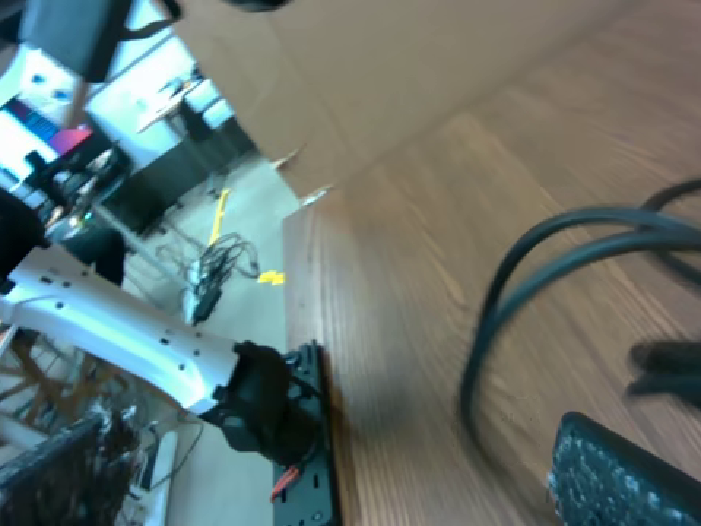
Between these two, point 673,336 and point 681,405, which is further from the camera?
point 673,336

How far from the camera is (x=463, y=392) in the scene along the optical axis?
500 millimetres

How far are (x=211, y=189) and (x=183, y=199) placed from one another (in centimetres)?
27.1

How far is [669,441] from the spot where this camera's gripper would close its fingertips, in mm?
392

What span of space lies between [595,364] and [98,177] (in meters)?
2.754

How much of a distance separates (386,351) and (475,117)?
1.651ft

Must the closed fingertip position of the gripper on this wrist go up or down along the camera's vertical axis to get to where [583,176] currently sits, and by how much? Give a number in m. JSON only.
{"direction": "up", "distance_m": 0.150}

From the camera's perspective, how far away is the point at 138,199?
155.78 inches

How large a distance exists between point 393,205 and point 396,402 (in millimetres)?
377

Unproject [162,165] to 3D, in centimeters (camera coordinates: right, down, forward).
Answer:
(-154.2, -79.9, 387.6)

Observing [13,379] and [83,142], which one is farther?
[83,142]

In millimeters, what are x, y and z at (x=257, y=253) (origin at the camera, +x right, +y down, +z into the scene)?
(-551, -57, 2821)

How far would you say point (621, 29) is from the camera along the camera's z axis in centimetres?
81.5

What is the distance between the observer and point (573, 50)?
85.0cm

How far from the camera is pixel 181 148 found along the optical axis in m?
3.838

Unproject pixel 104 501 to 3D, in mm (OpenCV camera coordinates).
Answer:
(-44, 43, 84)

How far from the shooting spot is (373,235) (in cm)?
78.3

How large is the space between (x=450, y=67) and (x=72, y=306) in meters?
0.756

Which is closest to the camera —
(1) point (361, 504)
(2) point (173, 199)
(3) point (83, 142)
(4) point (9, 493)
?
(4) point (9, 493)

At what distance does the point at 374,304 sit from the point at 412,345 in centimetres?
10.8

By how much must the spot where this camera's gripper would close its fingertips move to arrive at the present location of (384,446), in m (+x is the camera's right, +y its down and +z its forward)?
(0.037, 0.162, 0.412)

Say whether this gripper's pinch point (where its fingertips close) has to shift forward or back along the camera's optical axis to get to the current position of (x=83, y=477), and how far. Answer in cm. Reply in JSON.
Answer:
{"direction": "back", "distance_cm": 1.9}

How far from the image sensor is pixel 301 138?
3.033 feet

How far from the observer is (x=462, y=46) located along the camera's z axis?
85.4 centimetres

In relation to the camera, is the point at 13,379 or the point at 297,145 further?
the point at 13,379

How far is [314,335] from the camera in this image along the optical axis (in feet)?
2.262

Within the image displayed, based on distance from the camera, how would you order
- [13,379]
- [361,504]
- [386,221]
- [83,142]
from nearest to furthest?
1. [361,504]
2. [386,221]
3. [13,379]
4. [83,142]
